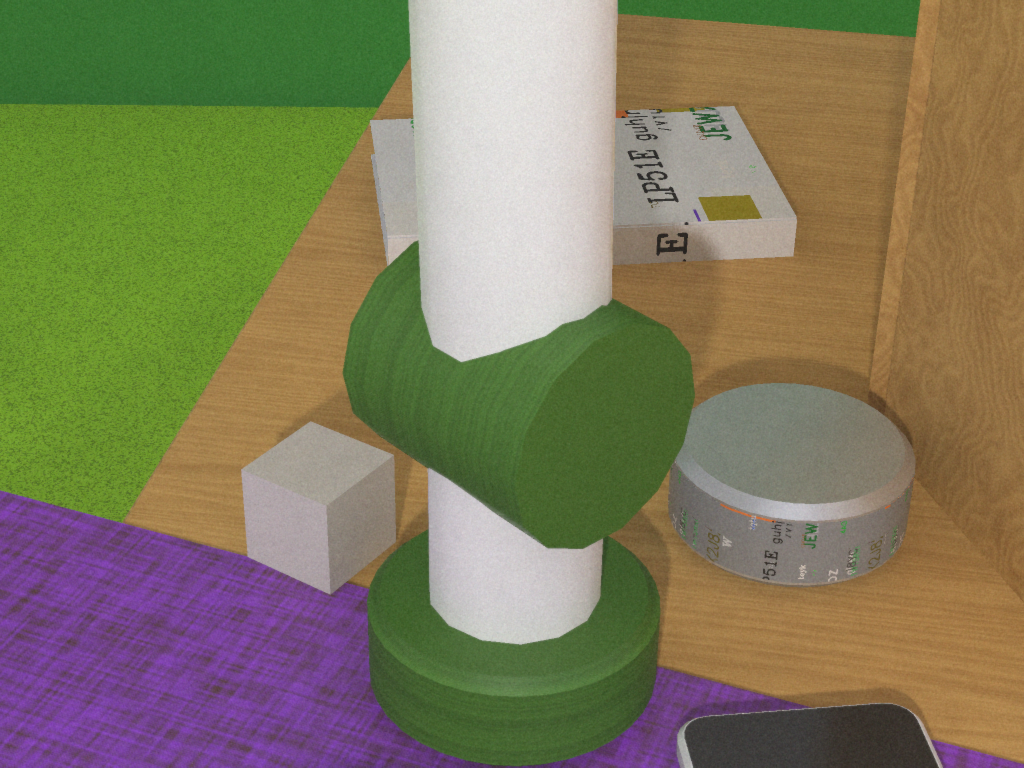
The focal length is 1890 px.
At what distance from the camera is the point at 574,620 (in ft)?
1.867

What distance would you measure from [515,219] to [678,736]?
0.583 ft

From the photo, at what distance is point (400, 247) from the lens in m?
0.829

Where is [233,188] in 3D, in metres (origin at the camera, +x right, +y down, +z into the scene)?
(-0.404, -0.284, 2.747)

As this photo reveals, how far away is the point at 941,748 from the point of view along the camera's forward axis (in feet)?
1.899

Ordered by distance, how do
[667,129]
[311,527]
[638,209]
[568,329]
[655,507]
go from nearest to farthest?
1. [568,329]
2. [311,527]
3. [655,507]
4. [638,209]
5. [667,129]

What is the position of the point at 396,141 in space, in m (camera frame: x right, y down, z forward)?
(-0.056, -0.117, 0.910)

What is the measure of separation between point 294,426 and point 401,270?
20.1 centimetres

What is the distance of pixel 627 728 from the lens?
57.8 cm

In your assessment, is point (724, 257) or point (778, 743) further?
point (724, 257)

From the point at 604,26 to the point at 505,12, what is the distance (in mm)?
29

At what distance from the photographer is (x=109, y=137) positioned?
289.2 cm

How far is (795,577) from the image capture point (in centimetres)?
64.2

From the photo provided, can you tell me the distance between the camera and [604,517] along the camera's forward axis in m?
0.538

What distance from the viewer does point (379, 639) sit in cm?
57.1

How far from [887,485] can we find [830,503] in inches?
0.94

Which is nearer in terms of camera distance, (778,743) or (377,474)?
(778,743)

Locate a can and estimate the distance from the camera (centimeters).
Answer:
(791, 485), 64.0 centimeters
